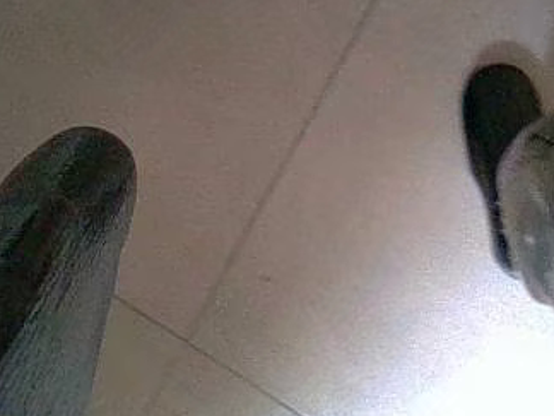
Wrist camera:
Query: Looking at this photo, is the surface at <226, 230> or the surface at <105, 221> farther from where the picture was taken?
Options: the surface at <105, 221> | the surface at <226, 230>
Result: the surface at <226, 230>
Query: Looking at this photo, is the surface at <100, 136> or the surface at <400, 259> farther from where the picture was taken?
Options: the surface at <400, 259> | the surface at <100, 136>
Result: the surface at <400, 259>
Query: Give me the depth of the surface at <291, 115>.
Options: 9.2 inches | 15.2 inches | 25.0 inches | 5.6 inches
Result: 25.0 inches
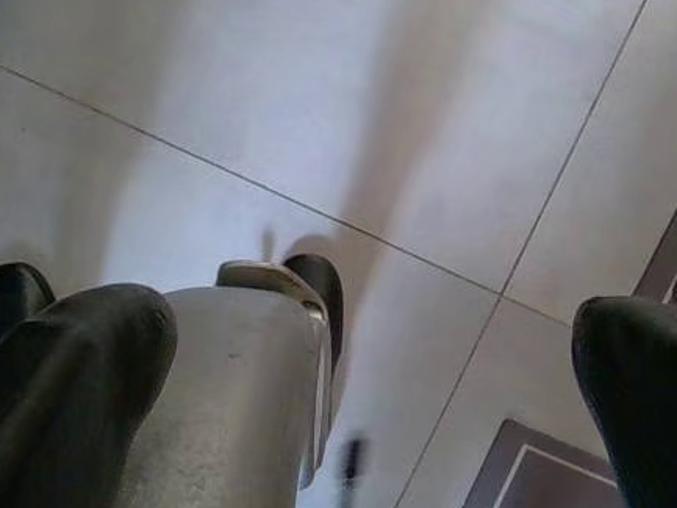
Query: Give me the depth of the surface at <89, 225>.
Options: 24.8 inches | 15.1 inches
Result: 24.8 inches
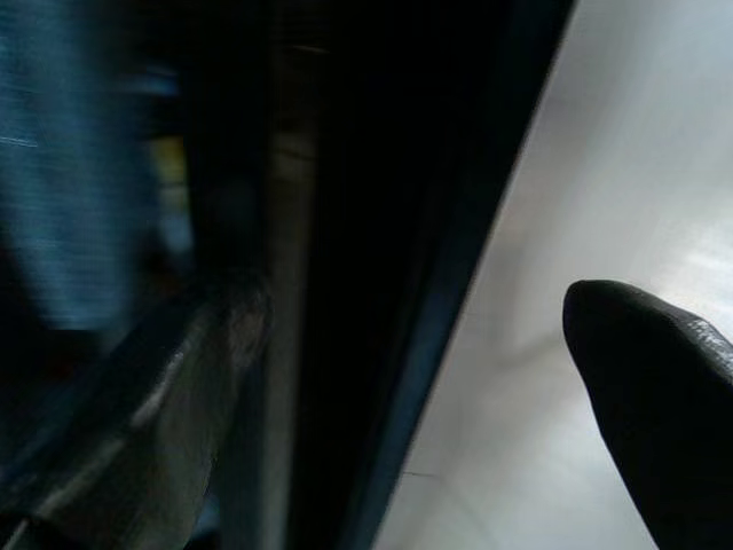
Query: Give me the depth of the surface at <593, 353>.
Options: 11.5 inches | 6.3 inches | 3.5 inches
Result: 3.5 inches
